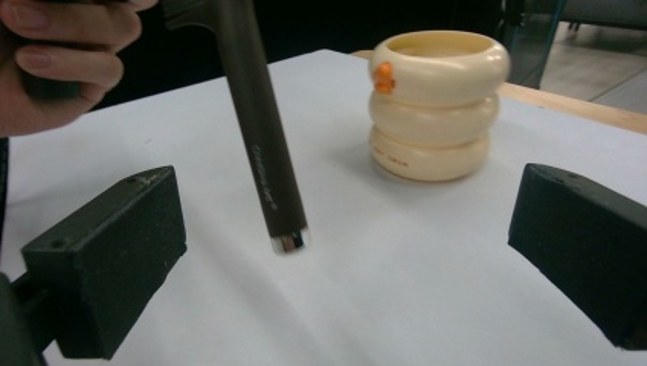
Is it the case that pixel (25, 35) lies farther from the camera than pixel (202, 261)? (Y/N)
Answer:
N.
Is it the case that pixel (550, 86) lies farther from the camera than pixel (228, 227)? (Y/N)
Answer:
Y.
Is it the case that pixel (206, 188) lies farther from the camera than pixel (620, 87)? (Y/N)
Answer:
N.
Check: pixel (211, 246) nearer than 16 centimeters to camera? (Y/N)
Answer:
N.
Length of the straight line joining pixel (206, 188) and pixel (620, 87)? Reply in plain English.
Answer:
It's about 274.6 centimeters.
